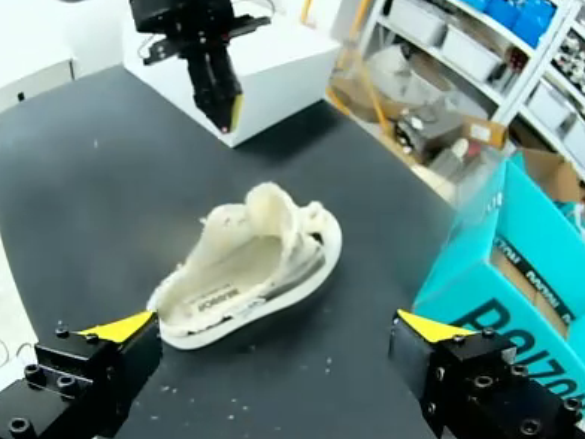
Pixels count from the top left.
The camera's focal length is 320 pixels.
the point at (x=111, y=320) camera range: 31cm
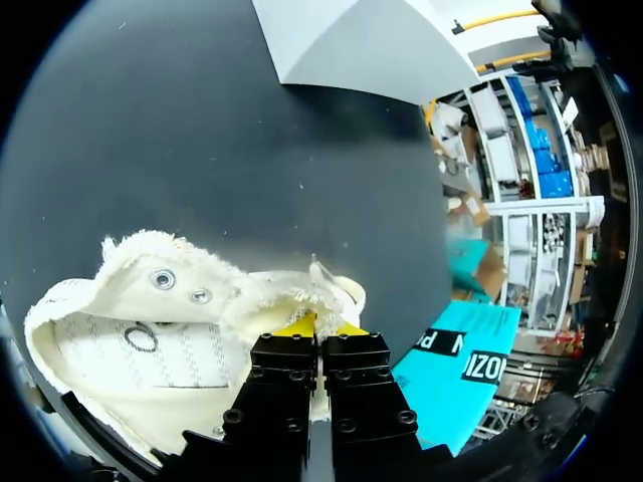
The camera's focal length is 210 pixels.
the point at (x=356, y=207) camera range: 22cm
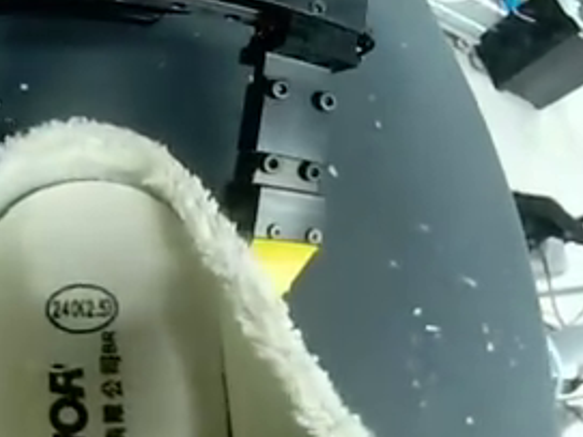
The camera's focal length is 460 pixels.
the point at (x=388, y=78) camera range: 25cm
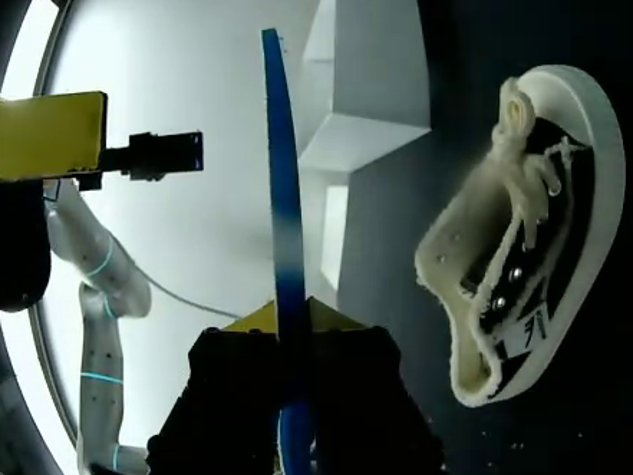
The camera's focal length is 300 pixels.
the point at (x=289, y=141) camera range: 9cm
